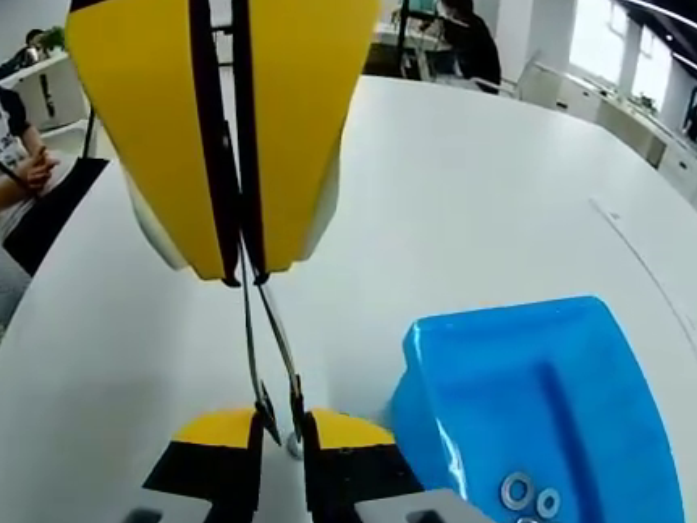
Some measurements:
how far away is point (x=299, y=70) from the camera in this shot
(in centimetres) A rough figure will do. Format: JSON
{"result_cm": 4}

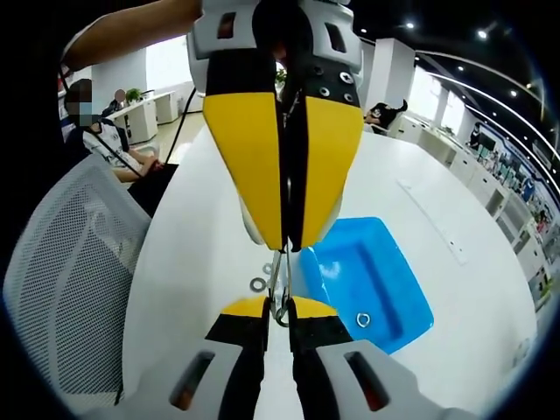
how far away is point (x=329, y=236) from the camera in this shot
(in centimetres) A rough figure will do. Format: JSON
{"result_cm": 24}

